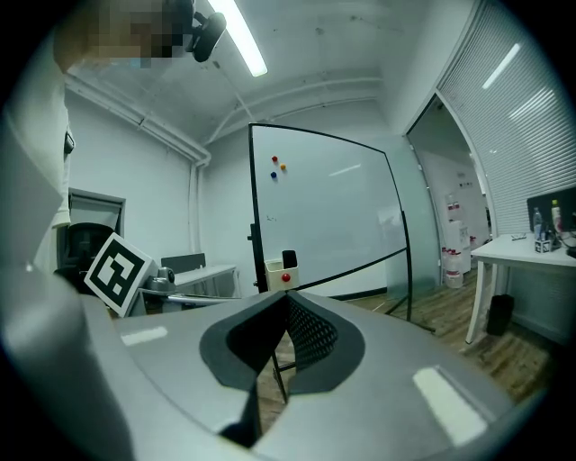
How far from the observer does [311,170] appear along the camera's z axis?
72.8 centimetres

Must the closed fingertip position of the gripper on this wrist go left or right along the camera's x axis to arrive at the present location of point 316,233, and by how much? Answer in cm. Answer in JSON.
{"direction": "right", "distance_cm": 14.7}

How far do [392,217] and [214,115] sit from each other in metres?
3.357

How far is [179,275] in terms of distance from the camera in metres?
1.507

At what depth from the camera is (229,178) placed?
7.840 feet

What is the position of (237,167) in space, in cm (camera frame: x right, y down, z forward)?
(-97.5, -109.6, 237.2)

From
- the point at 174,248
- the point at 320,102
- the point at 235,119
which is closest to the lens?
the point at 174,248

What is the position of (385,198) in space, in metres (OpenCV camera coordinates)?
(0.765, -0.216, 0.935)

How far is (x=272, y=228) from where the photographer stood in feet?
2.003

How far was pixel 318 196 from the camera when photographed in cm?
71.5

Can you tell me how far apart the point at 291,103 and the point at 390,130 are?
1.845m

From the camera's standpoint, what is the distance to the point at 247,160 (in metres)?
2.335

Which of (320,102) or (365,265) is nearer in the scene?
(365,265)

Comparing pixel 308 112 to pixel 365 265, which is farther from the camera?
pixel 308 112

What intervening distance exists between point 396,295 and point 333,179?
1.850 m

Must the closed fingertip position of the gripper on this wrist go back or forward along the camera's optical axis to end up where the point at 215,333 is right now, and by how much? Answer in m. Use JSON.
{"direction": "back", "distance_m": 0.060}

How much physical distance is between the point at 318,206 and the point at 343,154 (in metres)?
0.472

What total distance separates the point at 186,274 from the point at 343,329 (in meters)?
2.256

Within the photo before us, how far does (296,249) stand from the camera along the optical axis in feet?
2.074

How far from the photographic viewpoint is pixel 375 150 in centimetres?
100.8

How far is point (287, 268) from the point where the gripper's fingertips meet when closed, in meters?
0.411

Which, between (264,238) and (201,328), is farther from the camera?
(264,238)

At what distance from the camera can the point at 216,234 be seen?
2374 mm

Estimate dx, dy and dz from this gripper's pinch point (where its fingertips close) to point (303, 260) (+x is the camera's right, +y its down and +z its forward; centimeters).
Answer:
(7.8, 11.3, 53.0)

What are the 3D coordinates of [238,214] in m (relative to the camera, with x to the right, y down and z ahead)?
(-0.885, -0.195, 2.290)

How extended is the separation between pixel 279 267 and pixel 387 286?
1831 millimetres

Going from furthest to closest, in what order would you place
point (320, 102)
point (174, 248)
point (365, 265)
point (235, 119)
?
point (235, 119)
point (320, 102)
point (174, 248)
point (365, 265)
